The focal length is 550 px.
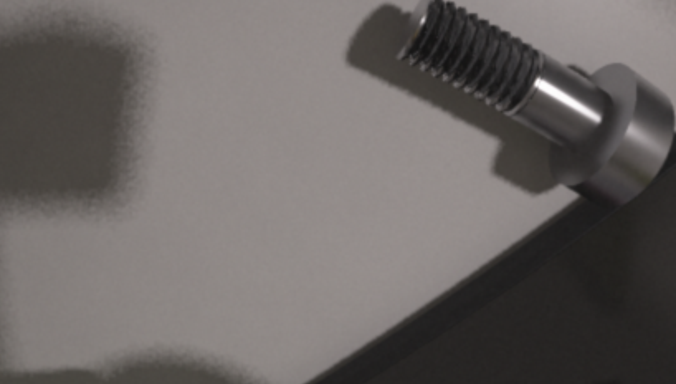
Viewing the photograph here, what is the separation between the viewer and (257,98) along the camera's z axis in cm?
9.4

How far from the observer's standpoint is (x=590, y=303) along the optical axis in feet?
0.325

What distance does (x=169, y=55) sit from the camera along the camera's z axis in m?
0.091

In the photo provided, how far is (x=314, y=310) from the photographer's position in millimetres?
110

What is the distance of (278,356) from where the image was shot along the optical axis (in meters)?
0.115
